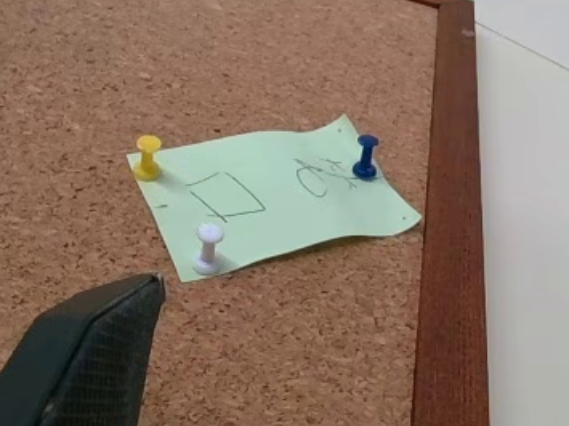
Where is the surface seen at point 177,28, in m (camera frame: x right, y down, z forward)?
(-0.041, -0.071, 0.247)

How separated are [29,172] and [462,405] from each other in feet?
0.419

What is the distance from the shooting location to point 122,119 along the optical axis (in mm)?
199

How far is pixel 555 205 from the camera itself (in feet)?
0.739

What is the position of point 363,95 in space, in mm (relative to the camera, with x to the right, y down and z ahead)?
(30, -44, 238)

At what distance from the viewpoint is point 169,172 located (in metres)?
0.185

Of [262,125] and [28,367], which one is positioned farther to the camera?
[262,125]

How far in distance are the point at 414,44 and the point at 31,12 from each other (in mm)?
156

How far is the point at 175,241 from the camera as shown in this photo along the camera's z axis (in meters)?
0.165

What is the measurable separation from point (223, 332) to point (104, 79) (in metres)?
0.107

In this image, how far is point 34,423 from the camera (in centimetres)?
6.2

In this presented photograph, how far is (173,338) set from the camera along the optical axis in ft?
0.473

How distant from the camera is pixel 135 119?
20.0 cm

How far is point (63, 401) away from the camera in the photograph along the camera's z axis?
0.217 ft

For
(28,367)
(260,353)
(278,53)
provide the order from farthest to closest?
(278,53) → (260,353) → (28,367)

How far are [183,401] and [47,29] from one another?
0.506 feet

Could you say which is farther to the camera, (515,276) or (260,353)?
(515,276)

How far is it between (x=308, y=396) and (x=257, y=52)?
0.149 meters

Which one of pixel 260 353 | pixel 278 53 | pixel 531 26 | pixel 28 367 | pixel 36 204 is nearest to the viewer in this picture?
pixel 28 367

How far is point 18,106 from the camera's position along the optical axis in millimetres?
194

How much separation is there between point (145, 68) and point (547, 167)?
0.156 metres

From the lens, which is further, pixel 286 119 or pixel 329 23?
pixel 329 23

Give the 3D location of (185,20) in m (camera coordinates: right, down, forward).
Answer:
(-0.039, -0.076, 0.253)
